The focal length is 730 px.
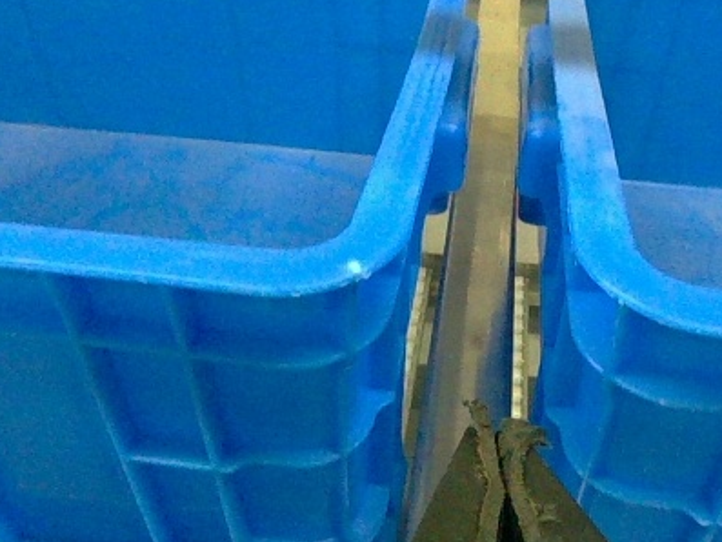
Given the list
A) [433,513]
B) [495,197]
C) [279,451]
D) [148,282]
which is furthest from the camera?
[495,197]

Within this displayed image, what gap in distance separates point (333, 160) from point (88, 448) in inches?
12.09

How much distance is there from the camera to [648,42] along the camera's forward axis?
411 mm

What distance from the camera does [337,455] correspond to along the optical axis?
0.212m

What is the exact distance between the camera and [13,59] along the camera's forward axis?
50.2cm

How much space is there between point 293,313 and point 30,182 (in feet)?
1.251

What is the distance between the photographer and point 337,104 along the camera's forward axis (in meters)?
0.478

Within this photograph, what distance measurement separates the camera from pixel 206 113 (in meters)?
0.502

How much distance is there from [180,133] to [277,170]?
7.9cm

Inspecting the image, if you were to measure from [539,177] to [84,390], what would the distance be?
6.39 inches

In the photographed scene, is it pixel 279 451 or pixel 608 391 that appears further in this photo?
pixel 279 451

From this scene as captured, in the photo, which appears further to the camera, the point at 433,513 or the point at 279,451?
the point at 279,451

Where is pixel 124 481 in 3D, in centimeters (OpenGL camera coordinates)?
(-7.4, -6.6, -23.2)

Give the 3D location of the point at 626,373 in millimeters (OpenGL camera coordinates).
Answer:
(64, -25, -168)

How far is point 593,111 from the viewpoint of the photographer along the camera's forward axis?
222 mm

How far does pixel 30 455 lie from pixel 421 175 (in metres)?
0.150

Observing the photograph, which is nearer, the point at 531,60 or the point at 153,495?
the point at 153,495

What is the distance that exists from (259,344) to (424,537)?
0.108 m

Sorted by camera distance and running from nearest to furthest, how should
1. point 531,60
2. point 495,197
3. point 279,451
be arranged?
point 279,451, point 531,60, point 495,197

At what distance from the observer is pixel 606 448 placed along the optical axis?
0.622ft

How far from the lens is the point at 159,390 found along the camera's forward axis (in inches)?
7.79

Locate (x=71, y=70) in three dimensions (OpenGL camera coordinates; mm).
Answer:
(-192, 134, -499)

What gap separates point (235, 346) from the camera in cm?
18.0
